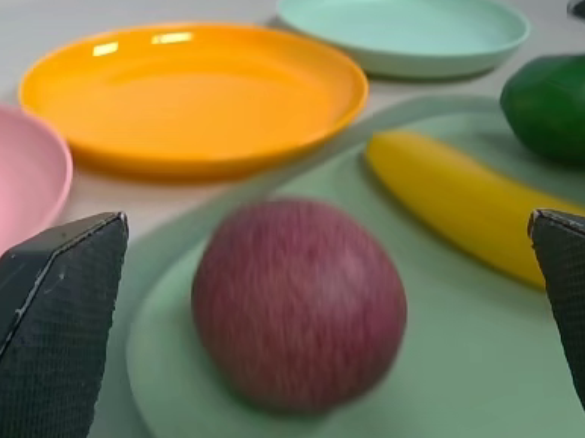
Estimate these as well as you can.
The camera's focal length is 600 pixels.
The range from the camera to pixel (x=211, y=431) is 164 mm.
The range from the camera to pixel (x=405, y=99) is 367 mm.
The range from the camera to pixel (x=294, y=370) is 138 mm.
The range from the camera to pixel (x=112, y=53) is 376 mm.
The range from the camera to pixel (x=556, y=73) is 285 mm.
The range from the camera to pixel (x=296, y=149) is 284 mm.
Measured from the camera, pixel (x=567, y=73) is 282 mm away.
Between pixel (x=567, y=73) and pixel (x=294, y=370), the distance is 220 mm.
